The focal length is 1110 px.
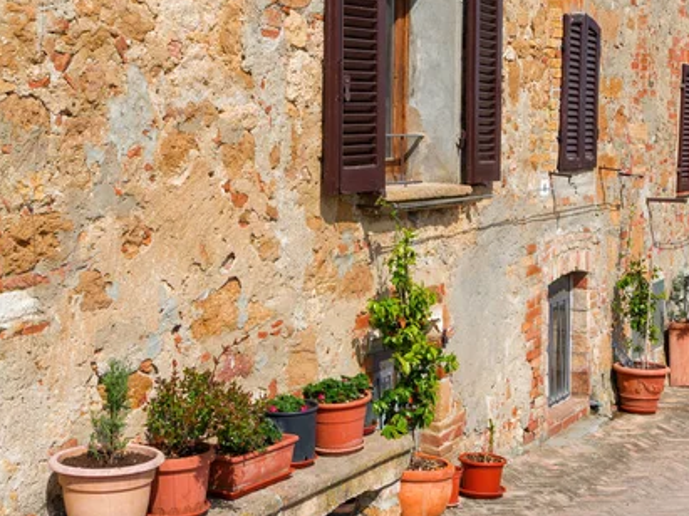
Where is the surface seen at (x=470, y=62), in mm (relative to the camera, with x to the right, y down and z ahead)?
(792, -1230, 6993)

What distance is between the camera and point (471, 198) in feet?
23.4

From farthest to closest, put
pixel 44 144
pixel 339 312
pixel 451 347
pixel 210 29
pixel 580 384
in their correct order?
pixel 580 384 → pixel 451 347 → pixel 339 312 → pixel 210 29 → pixel 44 144

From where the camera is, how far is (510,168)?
791 centimetres

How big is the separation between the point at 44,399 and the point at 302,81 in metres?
2.20

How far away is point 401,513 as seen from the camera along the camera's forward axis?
6302 millimetres

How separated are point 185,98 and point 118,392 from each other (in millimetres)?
1372

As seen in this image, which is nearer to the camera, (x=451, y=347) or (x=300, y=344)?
(x=300, y=344)

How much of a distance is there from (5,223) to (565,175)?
217 inches

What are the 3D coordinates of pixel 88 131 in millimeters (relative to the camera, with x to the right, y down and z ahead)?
(-1017, -501, 4421)

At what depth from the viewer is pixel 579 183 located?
29.9ft

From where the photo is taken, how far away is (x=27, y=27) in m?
4.13

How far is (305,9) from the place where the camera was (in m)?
5.63

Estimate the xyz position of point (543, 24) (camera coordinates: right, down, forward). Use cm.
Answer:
(150, -176, 834)

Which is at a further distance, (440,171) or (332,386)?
(440,171)

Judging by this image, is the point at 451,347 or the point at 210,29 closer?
the point at 210,29

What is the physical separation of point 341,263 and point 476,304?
5.72ft

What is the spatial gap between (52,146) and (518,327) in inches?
182

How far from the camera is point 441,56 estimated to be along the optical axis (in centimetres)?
701

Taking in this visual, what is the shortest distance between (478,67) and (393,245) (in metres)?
1.41

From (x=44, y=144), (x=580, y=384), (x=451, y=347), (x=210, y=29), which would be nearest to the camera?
(x=44, y=144)

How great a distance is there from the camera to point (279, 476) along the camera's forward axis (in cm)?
507

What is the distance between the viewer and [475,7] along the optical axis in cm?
700
